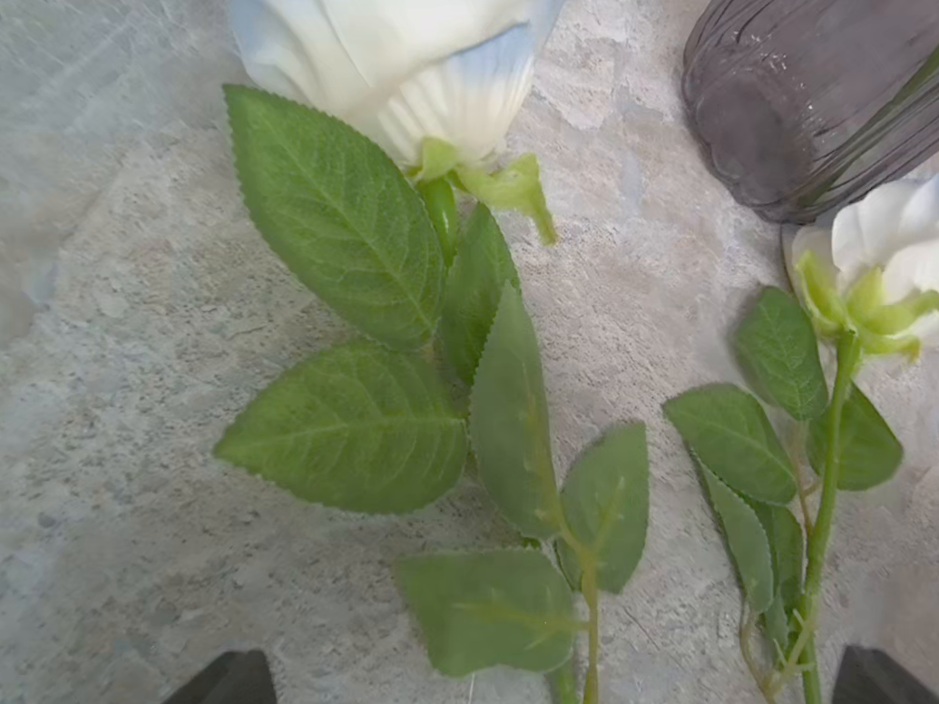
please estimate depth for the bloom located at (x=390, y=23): around 12.5 cm
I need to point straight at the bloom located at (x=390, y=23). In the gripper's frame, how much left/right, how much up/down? left: 3.4 cm, then up: 8.3 cm
